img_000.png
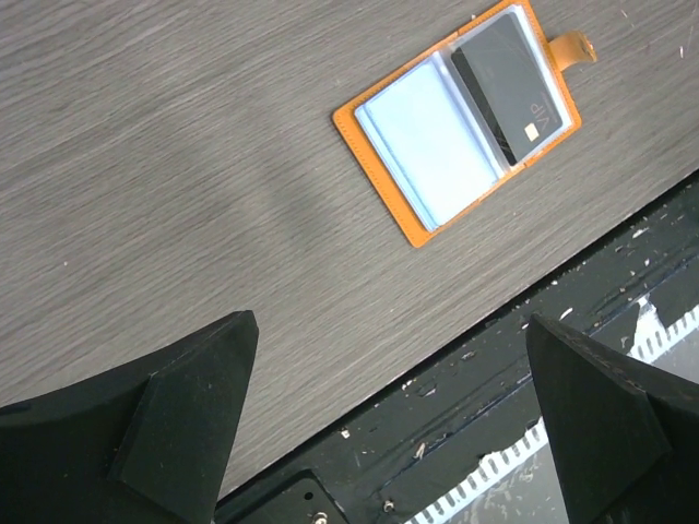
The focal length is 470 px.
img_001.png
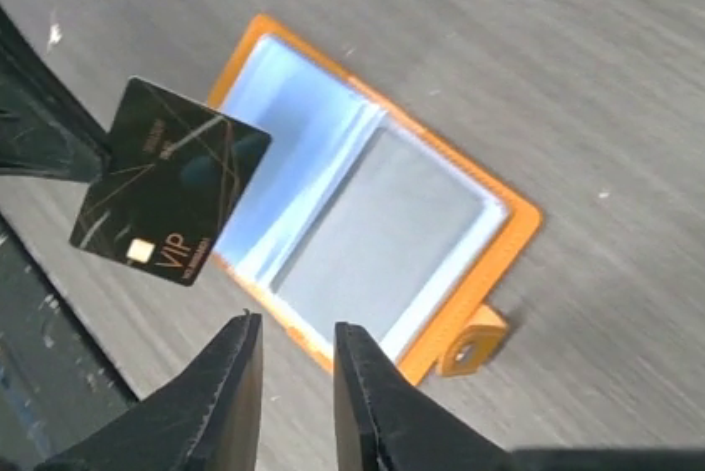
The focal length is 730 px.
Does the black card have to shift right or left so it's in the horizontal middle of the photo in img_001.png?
Right
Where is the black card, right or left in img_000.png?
Right
